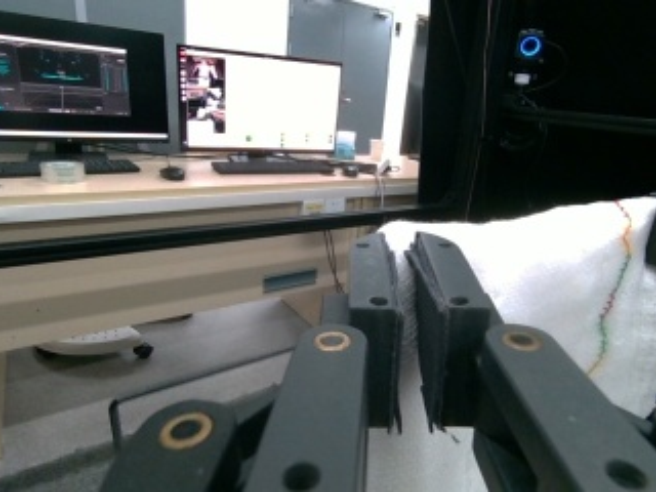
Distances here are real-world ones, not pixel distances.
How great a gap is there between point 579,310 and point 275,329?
191.9cm

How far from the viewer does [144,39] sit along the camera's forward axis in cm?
147.3

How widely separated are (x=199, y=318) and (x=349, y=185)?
980mm

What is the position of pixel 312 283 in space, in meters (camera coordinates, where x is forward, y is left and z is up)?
(1.666, 0.055, -0.141)

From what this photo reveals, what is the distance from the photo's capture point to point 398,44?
457.7 centimetres

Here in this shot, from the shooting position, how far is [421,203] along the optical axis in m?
1.433

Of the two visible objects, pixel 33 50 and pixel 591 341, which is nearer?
pixel 591 341

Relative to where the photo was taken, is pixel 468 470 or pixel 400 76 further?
pixel 400 76

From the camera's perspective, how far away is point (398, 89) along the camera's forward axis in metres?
4.583

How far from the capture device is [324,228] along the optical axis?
119.3cm

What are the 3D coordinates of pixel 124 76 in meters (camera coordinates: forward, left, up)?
(1.477, 0.658, 0.549)

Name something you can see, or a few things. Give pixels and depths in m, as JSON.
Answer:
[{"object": "towel", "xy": [556, 298], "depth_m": 0.150}]

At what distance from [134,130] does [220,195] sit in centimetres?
47.0

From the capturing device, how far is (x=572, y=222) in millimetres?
158

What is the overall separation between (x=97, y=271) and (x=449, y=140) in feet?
3.635

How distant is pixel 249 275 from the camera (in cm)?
152.0

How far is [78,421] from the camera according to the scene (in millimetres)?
1428
